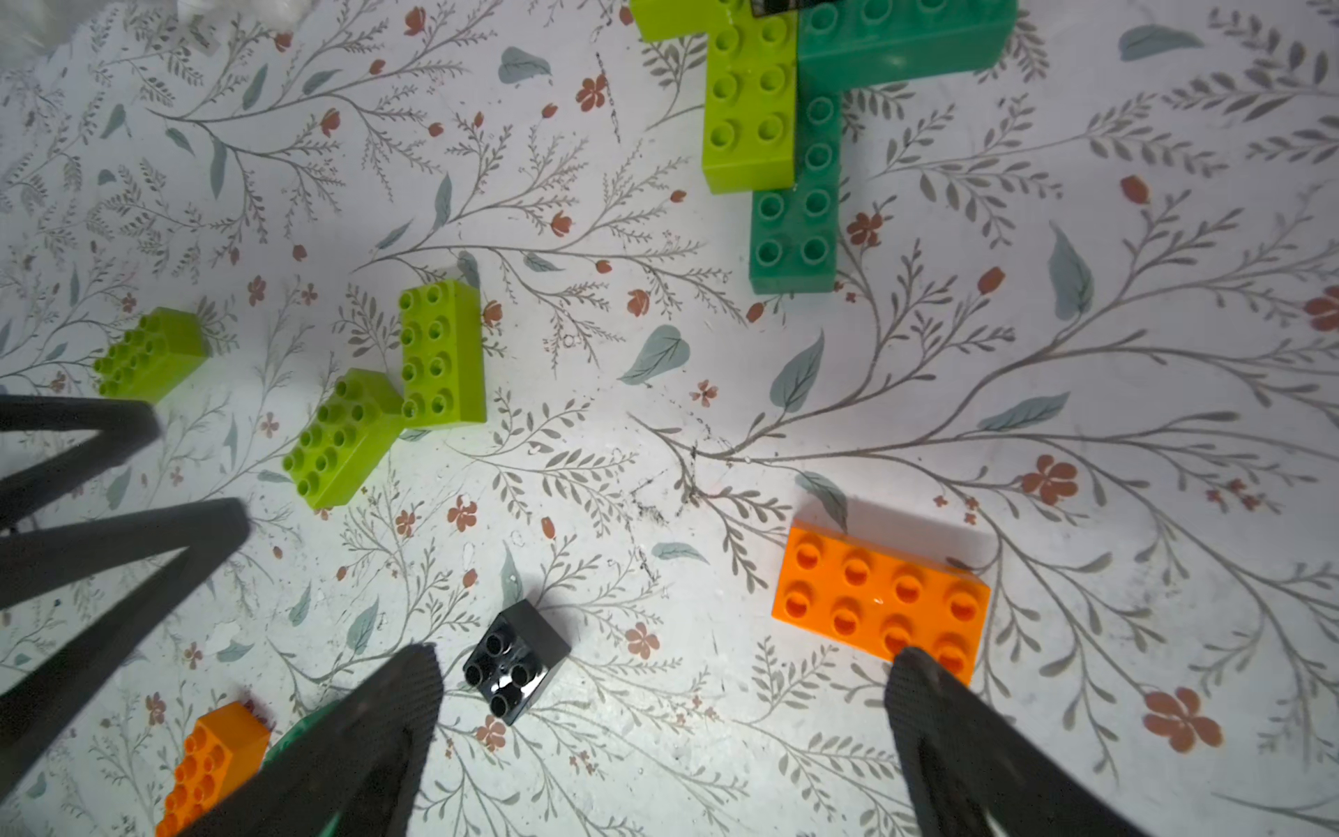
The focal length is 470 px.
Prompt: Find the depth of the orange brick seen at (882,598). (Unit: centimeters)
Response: The camera sees the orange brick seen at (882,598) at a depth of 16.0 cm.

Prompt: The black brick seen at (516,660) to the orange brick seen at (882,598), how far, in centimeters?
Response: Between the black brick seen at (516,660) and the orange brick seen at (882,598), the distance is 14.9 cm.

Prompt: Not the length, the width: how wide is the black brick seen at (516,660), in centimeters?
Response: The breadth of the black brick seen at (516,660) is about 3.3 cm.

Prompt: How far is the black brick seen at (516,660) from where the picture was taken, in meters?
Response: The estimated depth of the black brick seen at (516,660) from the camera is 0.201 m.

